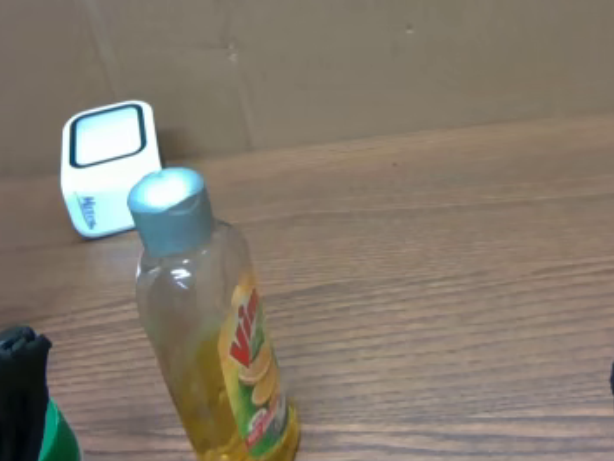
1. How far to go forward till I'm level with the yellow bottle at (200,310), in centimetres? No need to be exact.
Approximately 11 cm
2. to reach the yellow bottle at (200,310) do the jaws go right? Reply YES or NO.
NO
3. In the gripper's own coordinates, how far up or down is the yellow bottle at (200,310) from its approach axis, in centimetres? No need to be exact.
8 cm down
